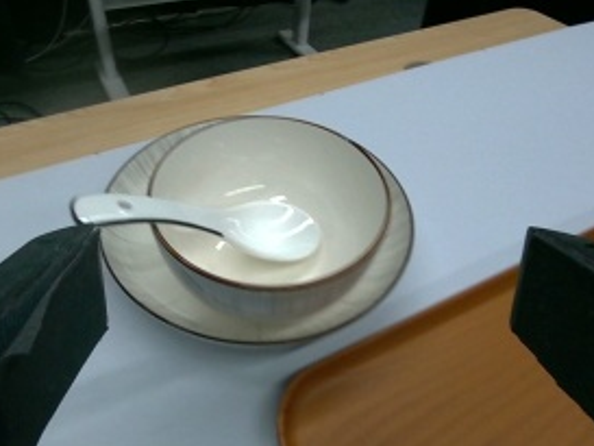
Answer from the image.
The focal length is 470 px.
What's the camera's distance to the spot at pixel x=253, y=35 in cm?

190.0 cm

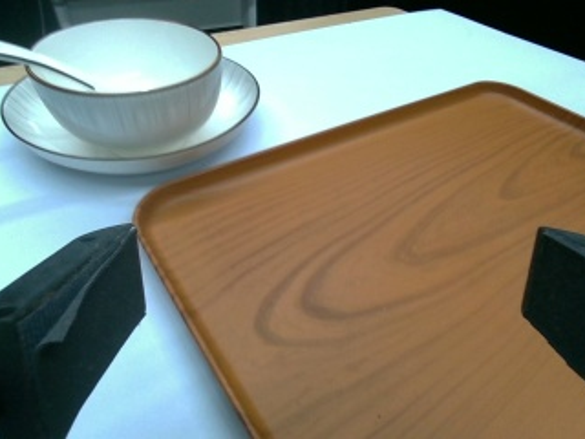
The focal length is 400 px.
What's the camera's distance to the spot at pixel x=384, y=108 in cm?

37.1 cm

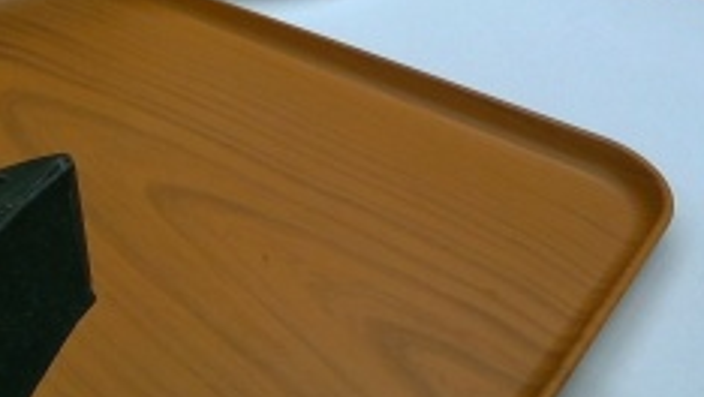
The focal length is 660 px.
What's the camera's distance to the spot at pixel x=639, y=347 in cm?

18.6 cm

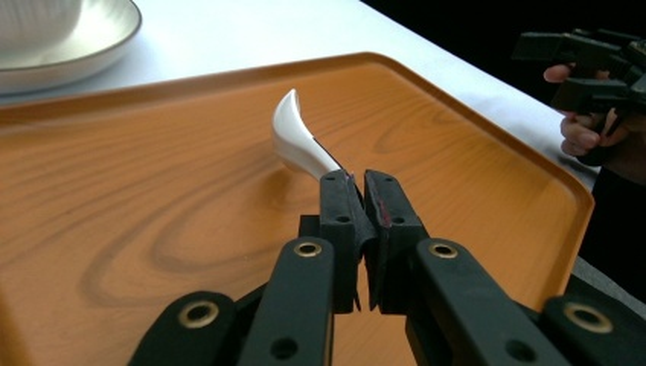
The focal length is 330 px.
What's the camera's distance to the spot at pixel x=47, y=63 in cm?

19.2 cm

